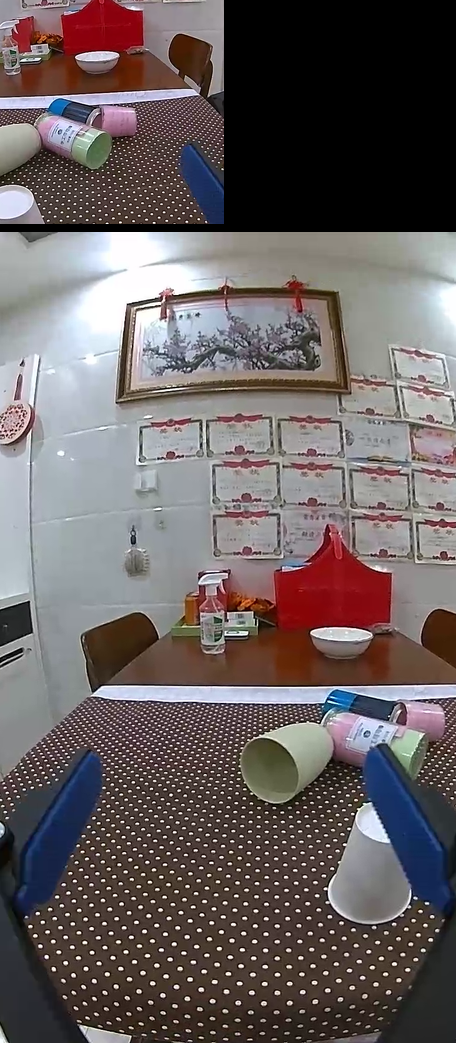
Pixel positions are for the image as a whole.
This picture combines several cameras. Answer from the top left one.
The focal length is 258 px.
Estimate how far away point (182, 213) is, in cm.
28.8
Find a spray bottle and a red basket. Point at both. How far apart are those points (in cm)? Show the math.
Spray bottle: at (11, 50), depth ~ 100.1 cm
Red basket: at (103, 29), depth ~ 126.1 cm
Offset across the image ~ 41.0 cm
Depth offset = 126.1 - 100.1 = 26.0 cm
Straight-line distance = sqrt(offset across the image**2 + depth offset**2) = sqrt(41.0**2 + 26.0**2) = 48.5 cm
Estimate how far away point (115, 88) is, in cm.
78.1
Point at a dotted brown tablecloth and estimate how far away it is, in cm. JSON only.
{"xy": [117, 218], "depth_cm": 29.8}
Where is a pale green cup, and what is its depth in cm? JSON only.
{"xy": [5, 149], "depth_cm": 37.8}
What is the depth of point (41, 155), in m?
0.457
